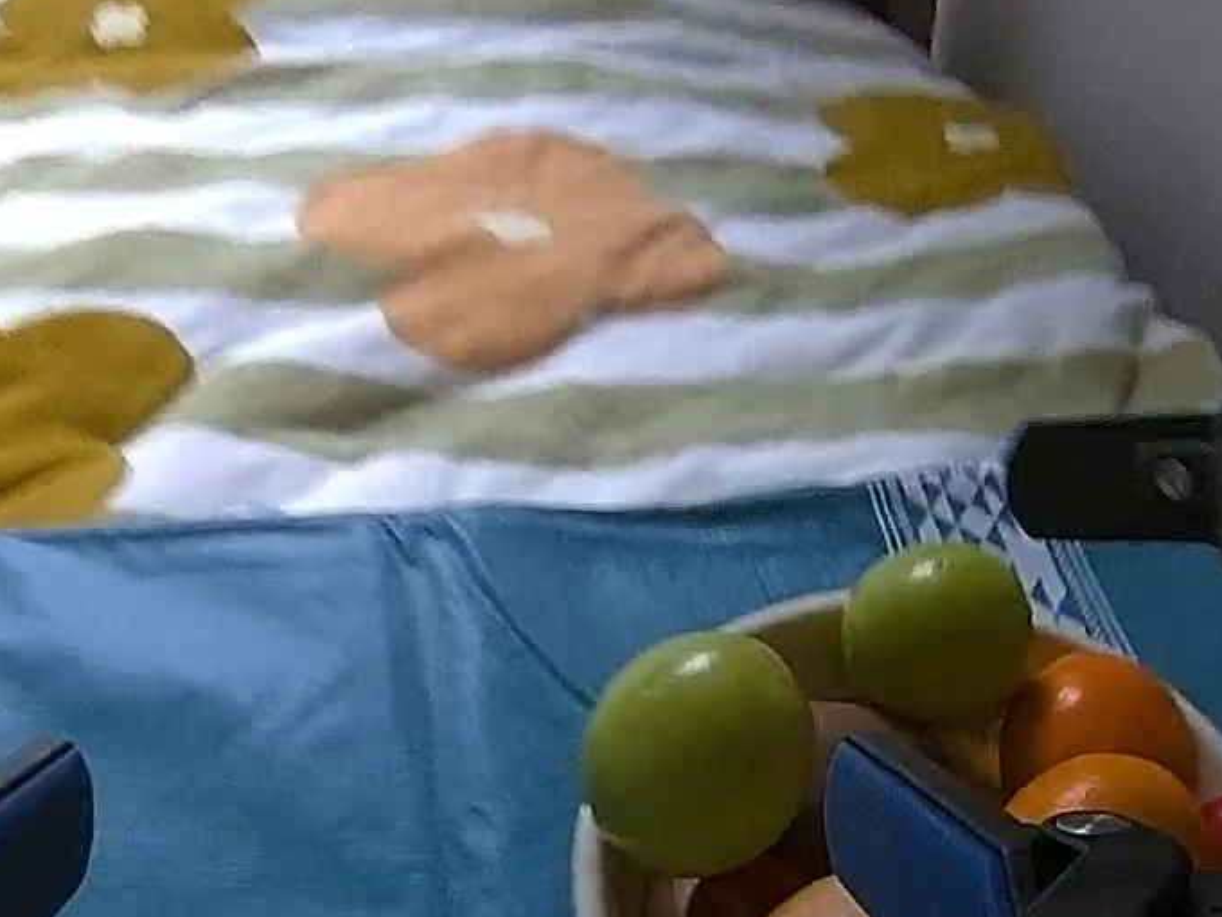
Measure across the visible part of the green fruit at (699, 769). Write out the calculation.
True size ≈ 5.6 cm
Endpoints: (699, 633), (699, 876)
Size in pixels = 876 - 633 = 243 px
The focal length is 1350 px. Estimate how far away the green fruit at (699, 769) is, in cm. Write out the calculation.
Distance = focal length × true size / size in pixels = 1350 × 5.6 / 243 = 31.1 cm
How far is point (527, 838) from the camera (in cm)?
35.0
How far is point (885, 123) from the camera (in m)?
1.092
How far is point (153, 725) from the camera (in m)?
0.372
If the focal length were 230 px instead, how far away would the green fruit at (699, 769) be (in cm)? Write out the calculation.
Distance = focal length × true size / size in pixels = 230 × 5.6 / 243 = 5.3 cm
